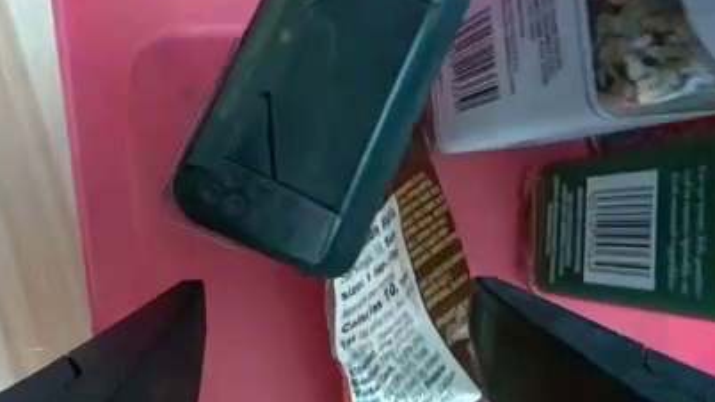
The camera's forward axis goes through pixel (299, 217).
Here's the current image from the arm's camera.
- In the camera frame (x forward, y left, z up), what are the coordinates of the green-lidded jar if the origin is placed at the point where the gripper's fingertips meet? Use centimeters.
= [1.4, -7.8, 1.5]
